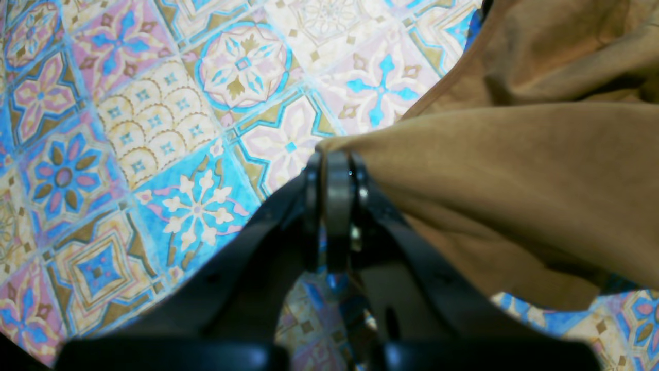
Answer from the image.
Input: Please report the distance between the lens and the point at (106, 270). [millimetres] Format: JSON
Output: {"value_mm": 222}
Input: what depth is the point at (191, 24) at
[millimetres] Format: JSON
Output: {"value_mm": 263}
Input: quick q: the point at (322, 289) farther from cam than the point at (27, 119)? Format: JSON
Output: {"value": false}
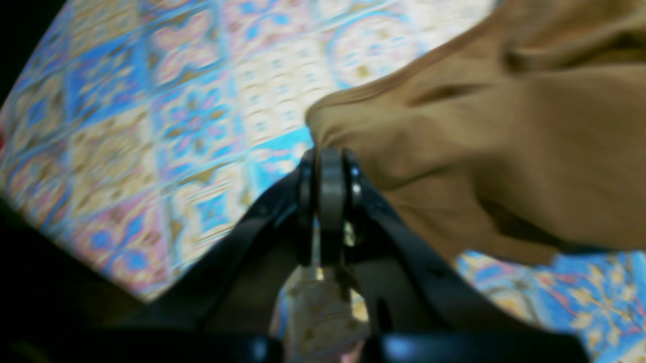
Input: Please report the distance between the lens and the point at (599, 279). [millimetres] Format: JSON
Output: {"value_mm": 198}
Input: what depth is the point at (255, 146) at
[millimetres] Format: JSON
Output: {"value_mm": 254}
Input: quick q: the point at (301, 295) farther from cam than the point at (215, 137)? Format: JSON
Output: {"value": false}
